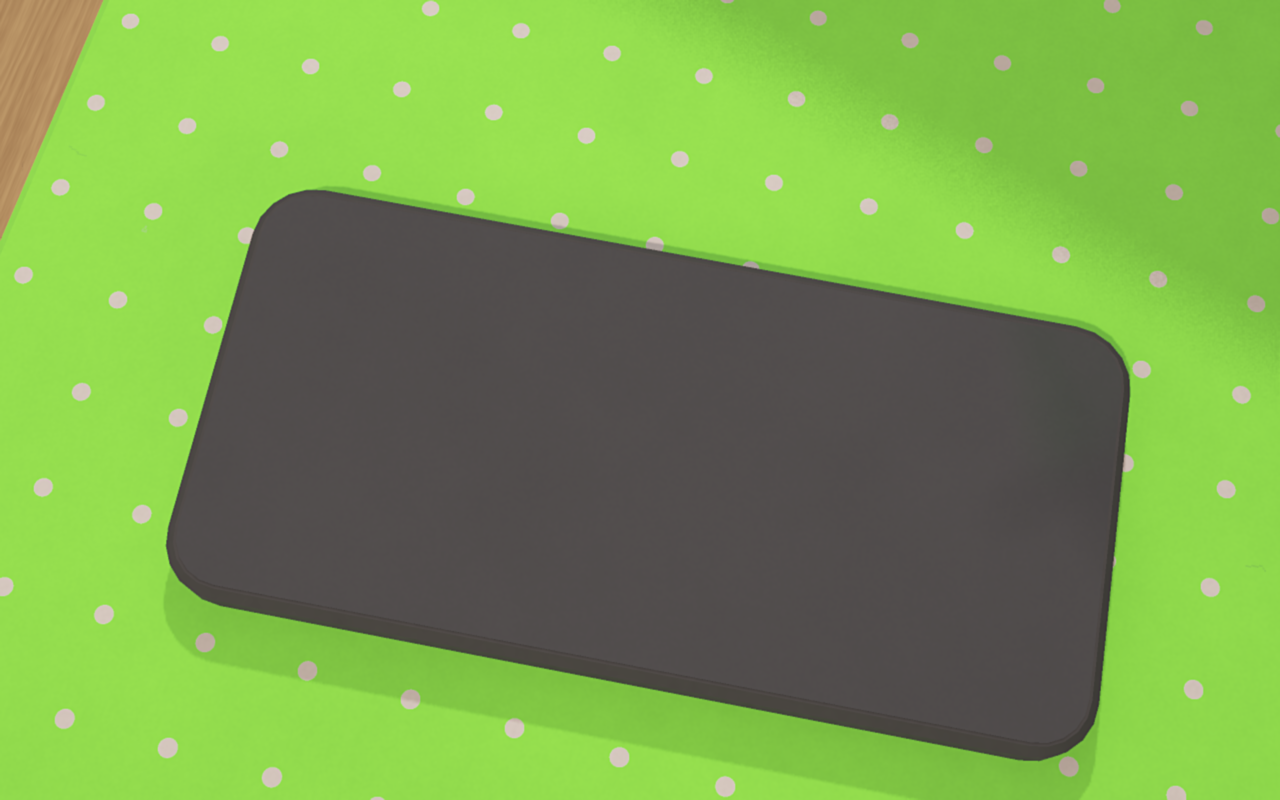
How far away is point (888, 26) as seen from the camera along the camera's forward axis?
0.937 feet

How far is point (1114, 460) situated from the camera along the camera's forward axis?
25.3 cm

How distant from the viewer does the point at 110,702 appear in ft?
0.81

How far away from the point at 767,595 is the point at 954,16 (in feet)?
0.37

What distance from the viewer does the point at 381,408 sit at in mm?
254

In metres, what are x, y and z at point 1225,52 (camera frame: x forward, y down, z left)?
(0.285, -0.061, -0.103)

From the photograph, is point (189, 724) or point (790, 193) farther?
point (790, 193)

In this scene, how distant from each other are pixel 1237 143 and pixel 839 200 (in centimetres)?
7.0

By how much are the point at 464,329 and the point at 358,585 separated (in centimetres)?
4.4

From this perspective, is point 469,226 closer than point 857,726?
No

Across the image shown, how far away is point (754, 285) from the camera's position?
261mm

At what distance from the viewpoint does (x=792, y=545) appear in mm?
248

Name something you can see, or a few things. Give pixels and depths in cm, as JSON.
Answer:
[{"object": "phone", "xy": [662, 473], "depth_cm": 25.1}]

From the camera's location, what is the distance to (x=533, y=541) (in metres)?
0.25

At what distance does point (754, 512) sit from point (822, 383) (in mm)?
24

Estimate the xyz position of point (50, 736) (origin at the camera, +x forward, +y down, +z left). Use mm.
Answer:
(245, 51, 89)

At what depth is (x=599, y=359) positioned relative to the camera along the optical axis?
0.26m
